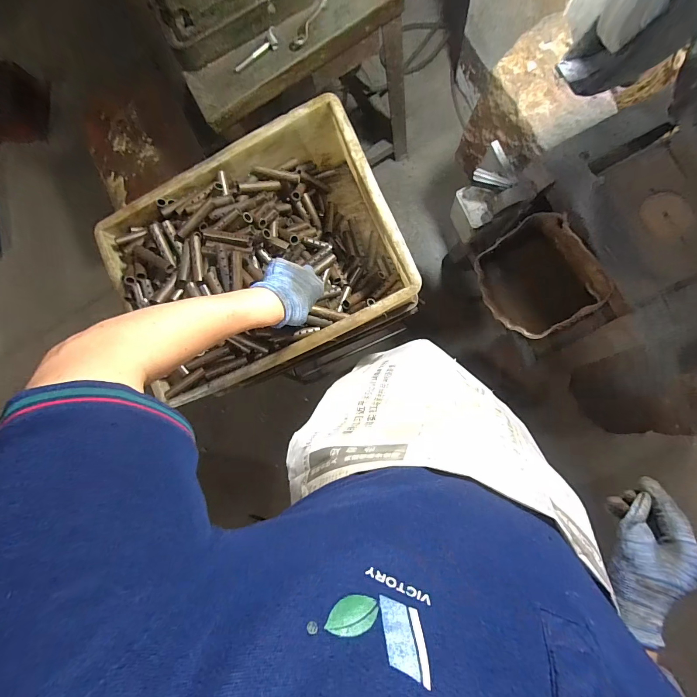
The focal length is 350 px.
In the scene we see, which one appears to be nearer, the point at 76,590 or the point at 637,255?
the point at 76,590

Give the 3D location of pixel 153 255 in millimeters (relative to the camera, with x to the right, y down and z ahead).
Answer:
(-314, -150, 565)

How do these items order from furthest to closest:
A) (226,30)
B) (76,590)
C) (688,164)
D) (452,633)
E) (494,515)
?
(226,30) → (688,164) → (494,515) → (452,633) → (76,590)

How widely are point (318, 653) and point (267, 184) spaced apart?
622mm

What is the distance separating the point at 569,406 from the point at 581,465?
196 millimetres

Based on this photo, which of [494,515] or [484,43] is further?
[484,43]

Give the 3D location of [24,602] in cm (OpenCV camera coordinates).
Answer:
(-11.5, 9.0, 12.4)

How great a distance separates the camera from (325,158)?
673 mm

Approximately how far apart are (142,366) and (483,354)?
1212mm

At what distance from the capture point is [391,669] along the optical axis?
13.9 centimetres

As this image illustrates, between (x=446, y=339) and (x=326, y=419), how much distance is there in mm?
1016

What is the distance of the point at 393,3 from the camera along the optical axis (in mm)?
749

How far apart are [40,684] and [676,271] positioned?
68.6 cm

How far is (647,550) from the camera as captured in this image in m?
0.33

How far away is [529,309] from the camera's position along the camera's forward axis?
2.562 feet

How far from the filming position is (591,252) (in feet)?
1.79

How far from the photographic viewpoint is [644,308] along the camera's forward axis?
523 millimetres

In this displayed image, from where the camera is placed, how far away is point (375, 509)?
219 mm

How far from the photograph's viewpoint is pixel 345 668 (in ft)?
0.45

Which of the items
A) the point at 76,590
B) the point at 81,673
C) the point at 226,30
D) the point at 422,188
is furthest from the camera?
the point at 422,188

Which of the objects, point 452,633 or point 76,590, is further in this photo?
point 452,633

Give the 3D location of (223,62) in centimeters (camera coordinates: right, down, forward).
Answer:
(-27.8, -63.4, 77.6)

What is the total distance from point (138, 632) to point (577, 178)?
2.271ft
